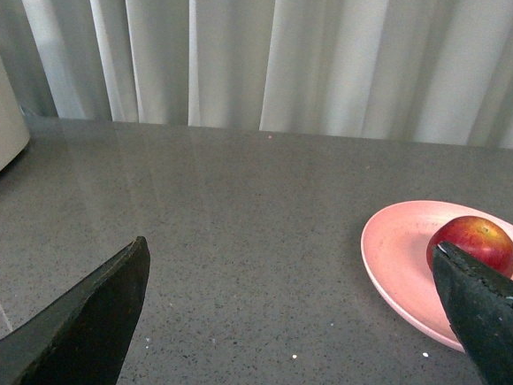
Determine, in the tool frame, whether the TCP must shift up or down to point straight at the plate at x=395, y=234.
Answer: Down.
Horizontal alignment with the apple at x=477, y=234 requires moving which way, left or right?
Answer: Right.
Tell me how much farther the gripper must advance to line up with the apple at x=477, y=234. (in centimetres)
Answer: About 20.6 centimeters.
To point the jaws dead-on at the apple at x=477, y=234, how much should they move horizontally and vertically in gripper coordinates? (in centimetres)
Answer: 22.1 centimeters right / 16.3 centimeters down.
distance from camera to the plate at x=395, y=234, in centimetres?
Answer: About 46.4 centimeters.
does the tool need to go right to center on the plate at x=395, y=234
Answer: Yes.
